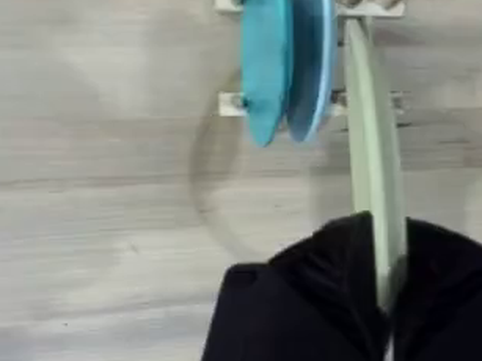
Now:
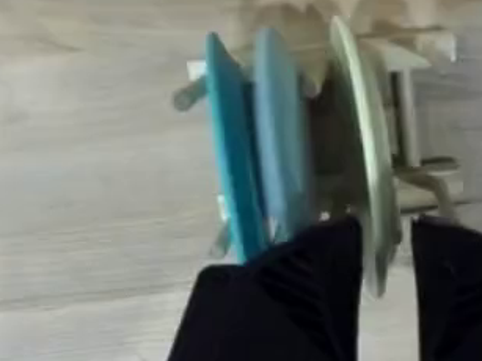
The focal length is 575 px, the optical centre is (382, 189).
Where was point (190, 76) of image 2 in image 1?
[216, 1]
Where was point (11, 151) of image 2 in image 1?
[58, 47]
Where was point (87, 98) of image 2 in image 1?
[131, 11]
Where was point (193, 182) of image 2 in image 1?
[204, 89]
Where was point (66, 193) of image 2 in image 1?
[97, 88]
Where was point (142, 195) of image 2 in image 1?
[160, 95]
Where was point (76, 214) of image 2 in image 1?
[101, 106]
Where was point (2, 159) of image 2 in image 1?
[48, 53]
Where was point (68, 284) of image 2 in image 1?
[80, 170]
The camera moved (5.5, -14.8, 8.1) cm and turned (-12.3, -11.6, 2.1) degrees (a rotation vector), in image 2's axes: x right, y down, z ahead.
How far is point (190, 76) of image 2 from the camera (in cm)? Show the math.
Match in image 1: (216, 1)
Lens distortion: small
Without the rotation = (216, 1) rotated by (12.3, 11.6, -2.1) degrees = (318, -133)
Disparity in y = -133 - 76 = -209 px
Pixels from centre = -133 - 189 = -322 px
Depth = (focal length * move down - pixels from centre * move ahead) / disparity = (575 * (-14.8) - (-322) * 8.1) / (-209) = (-8510 - (-2608.2)) / (-209) = -5901.8 / (-209) = 28.2 cm
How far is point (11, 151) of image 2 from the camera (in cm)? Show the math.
Match in image 1: (58, 47)
Lens distortion: small
Without the rotation = (58, 47) rotated by (12.3, 11.6, -2.1) degrees = (173, -64)
Disparity in y = -64 - 151 = -215 px
Pixels from centre = -64 - 189 = -253 px
Depth = (focal length * move down - pixels from centre * move ahead) / disparity = (575 * (-14.8) - (-253) * 8.1) / (-215) = (-8510 - (-2049.3)) / (-215) = -6460.7 / (-215) = 30.0 cm
